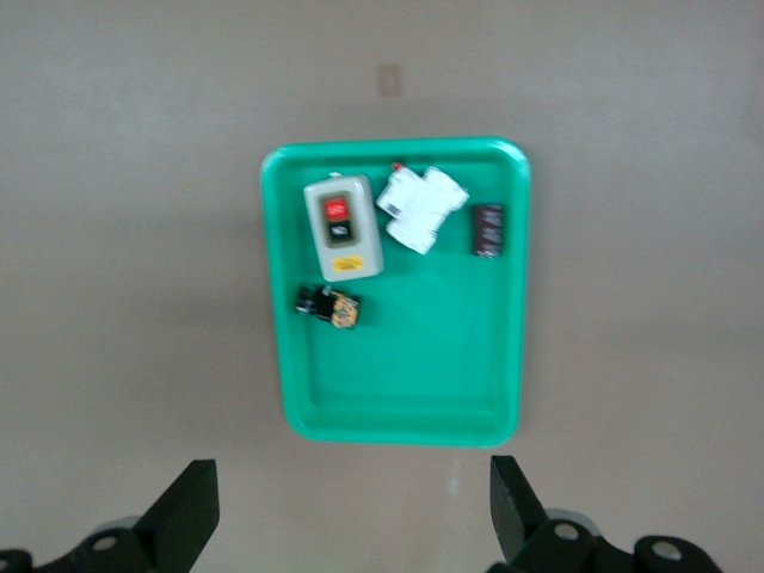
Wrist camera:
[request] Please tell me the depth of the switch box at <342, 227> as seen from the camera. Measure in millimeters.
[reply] Somewhere near 442 mm.
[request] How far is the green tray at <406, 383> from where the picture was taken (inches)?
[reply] That's 21.1 in.
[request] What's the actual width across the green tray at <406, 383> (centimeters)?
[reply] My estimate is 26.3 cm.
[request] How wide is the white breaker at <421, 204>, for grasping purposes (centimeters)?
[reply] It's about 6.4 cm across.
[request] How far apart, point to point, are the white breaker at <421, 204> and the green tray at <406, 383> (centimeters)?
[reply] About 21.1 cm apart.
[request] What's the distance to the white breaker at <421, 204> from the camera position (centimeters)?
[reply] Somewhere near 44.3 cm.
